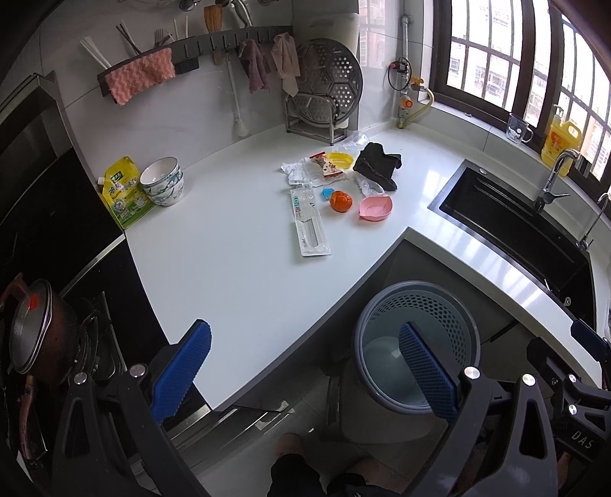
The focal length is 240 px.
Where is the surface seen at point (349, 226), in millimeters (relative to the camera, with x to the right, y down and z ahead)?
(89, -59, 461)

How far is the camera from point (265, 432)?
2.656 ft

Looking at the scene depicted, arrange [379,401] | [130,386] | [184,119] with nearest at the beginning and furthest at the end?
[130,386], [379,401], [184,119]

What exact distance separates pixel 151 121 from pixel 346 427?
3.140 ft

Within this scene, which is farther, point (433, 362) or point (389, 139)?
point (389, 139)

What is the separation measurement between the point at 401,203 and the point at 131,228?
70.1 centimetres

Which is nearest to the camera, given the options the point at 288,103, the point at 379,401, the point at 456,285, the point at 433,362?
the point at 433,362

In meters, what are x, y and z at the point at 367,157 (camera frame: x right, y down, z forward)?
(0.153, -0.242, 0.528)

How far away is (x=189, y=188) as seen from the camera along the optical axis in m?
0.596

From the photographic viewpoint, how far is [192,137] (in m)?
0.574

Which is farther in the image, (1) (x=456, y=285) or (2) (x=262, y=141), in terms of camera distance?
(2) (x=262, y=141)

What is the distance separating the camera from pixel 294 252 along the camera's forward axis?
0.425m

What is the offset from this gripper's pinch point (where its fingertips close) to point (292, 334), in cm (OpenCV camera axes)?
(-1.9, 7.9, 19.5)

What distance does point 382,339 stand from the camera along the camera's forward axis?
1.886 feet

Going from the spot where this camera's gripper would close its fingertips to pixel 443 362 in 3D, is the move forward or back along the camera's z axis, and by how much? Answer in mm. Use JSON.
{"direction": "back", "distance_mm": 59}

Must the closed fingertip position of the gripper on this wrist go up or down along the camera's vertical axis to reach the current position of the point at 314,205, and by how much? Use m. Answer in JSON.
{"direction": "up", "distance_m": 0.146}

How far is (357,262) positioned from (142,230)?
529 millimetres

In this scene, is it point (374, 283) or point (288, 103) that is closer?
point (374, 283)

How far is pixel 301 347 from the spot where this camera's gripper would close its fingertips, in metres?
0.259

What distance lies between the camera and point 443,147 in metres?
0.722

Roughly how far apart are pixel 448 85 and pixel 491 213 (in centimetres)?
59.2

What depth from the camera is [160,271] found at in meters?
0.411

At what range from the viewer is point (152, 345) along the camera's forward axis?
0.314m

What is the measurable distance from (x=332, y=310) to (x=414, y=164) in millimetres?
541

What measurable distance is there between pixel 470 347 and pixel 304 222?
17.11 inches

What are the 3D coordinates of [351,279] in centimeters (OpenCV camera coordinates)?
(7.6, 3.9, 38.2)

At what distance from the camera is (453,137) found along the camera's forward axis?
701 millimetres
